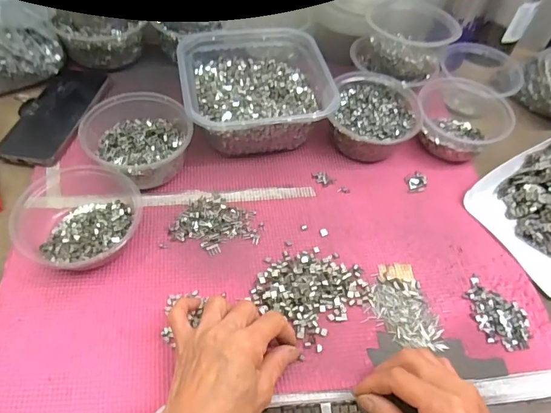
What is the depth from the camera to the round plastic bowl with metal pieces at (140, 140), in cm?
47.7
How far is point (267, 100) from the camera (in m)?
0.50
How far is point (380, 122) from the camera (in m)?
0.50
